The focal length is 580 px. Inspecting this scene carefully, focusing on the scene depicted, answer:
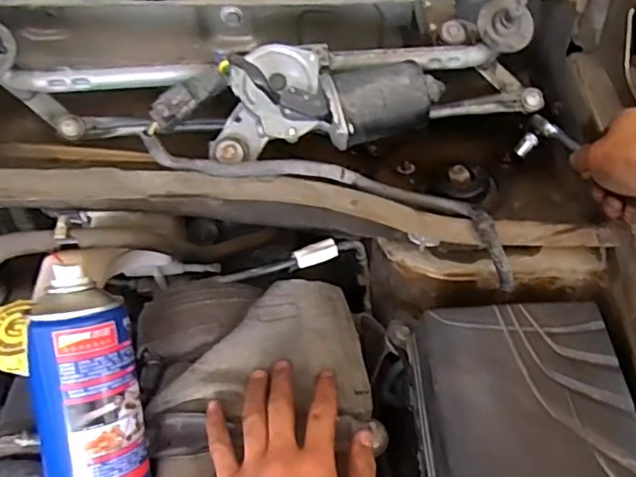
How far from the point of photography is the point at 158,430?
18.61 inches

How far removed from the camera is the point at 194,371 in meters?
0.473

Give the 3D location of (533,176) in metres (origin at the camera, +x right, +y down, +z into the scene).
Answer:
(0.232, -0.067, 0.602)

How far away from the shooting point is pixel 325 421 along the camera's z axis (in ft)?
1.383

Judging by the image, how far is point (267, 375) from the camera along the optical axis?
0.481 m

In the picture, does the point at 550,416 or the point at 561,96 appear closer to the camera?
the point at 550,416

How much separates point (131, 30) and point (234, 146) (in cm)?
22.2

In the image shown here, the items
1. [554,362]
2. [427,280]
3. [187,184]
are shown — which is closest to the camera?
[554,362]

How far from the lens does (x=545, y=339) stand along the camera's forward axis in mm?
456

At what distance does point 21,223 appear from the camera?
70.3 cm

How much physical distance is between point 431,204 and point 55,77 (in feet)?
1.097

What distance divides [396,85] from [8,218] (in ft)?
1.543

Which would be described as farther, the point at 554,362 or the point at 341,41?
the point at 341,41

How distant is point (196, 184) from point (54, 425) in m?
0.205

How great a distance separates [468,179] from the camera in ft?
1.909

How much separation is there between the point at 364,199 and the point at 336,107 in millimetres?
78

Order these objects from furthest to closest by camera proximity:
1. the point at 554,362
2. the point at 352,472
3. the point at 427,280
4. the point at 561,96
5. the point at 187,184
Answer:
the point at 561,96
the point at 427,280
the point at 187,184
the point at 554,362
the point at 352,472

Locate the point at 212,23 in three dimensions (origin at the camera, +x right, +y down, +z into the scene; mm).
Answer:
(-108, -224, 637)

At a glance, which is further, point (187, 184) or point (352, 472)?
point (187, 184)

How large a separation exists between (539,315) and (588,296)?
8.1 cm

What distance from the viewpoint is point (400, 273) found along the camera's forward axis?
0.561m

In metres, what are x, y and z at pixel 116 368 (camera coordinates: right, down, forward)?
(-0.135, 0.090, 0.406)

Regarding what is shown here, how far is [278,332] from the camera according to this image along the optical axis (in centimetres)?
49.8
